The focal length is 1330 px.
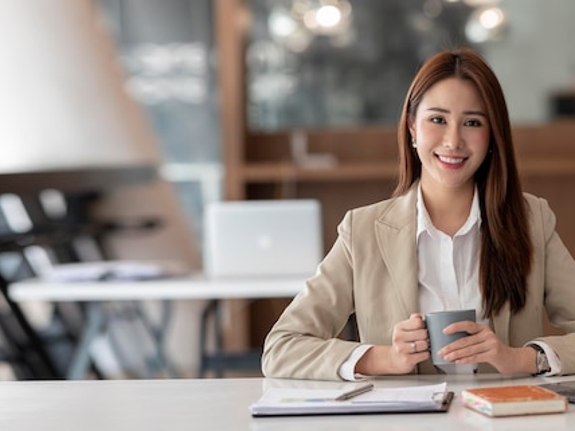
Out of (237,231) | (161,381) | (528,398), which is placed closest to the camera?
(528,398)

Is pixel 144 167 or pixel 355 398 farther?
pixel 144 167

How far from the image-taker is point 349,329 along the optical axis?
526 centimetres

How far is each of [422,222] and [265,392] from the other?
539 millimetres

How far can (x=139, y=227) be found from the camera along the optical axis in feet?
23.4

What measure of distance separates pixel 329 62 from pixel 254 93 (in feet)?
1.64

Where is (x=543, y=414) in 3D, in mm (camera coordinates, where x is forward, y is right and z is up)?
(2036, 394, -306)

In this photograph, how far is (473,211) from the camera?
103 inches

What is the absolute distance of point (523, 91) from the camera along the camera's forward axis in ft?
25.3

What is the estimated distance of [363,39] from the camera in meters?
7.90

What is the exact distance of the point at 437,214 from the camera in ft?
8.69

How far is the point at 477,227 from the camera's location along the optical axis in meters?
2.63

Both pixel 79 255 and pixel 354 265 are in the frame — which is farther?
pixel 79 255

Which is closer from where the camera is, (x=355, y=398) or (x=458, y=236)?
(x=355, y=398)

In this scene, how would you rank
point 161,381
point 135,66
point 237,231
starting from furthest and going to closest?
point 135,66 → point 237,231 → point 161,381

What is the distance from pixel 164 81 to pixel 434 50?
2.10 metres

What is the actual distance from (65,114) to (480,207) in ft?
16.2

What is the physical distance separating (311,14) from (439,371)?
5499mm

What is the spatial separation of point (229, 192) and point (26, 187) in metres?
1.83

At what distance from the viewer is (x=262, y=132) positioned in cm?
769

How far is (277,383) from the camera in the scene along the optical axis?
2.45 metres

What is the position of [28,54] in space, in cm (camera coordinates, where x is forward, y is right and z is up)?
(708, -136, 85)

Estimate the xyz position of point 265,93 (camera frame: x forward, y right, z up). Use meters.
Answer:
(7.78, -0.13, 0.71)
